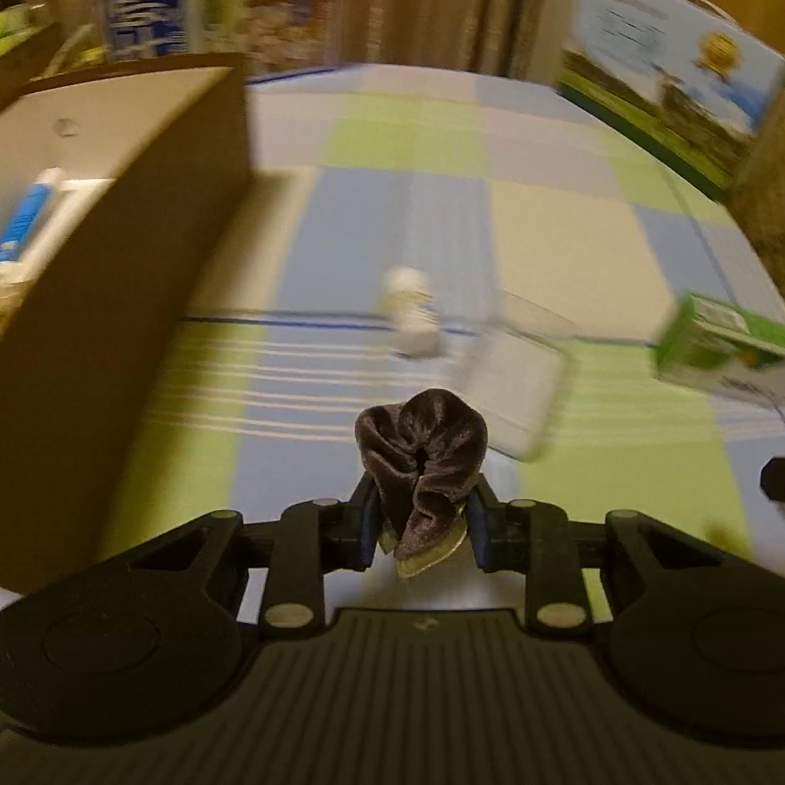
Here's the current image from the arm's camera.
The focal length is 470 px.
<question>In a per-half count of items, which half's total, right or left, does the brown cardboard box at (101, 324) not add to?</question>
<answer>Right</answer>
<question>If the camera had to dodge the big picture box at (669, 93), which way should it dodge, left or right?</question>
<answer>Left</answer>
<question>Starting from the middle of the photo, should the arm slide left or right to touch the brown cardboard box at (101, 324)?</question>
<answer>Left</answer>
<question>Towing the small white bottle at (411, 314) and the small shiny tag at (429, 558) away from the lens together, is the small white bottle at (411, 314) the trailing one?</question>
<answer>No</answer>
